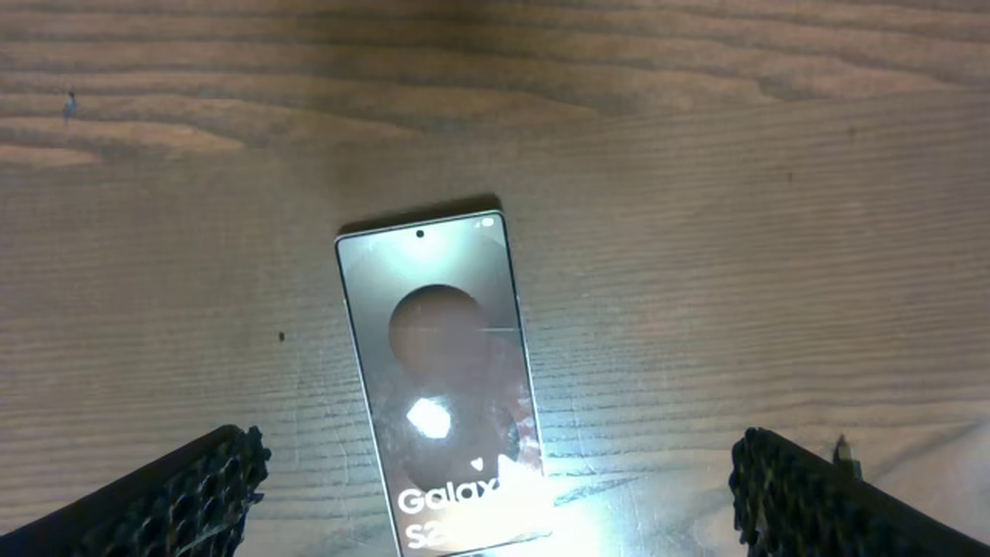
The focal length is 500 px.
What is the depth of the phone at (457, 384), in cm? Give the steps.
True size ≈ 7.5 cm
Edges: (366, 400), (528, 373)
Apparent size = √((528 - 366)² + (400 - 373)²) = 164 px
Distance = focal length × true size / apparent size = 500 × 7.5 / 164 = 22.9 cm
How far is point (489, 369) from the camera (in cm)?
23.6
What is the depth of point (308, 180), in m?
0.225
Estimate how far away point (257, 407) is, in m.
0.235
